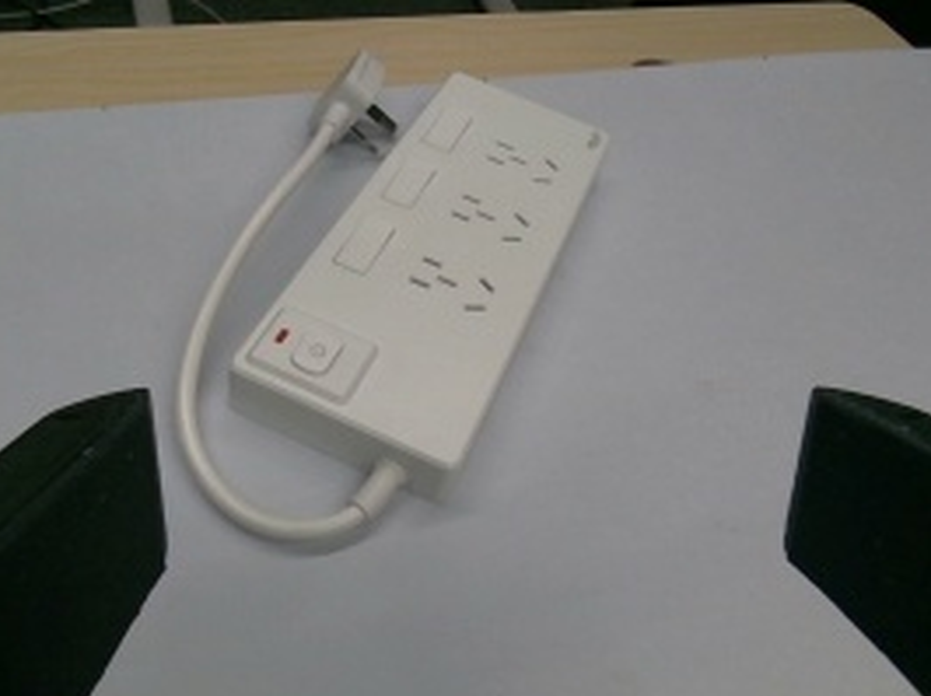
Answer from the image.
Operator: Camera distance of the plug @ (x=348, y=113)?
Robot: ~34.6 cm
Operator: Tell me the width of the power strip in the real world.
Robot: ~8.5 cm
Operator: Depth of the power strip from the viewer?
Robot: ~26.8 cm
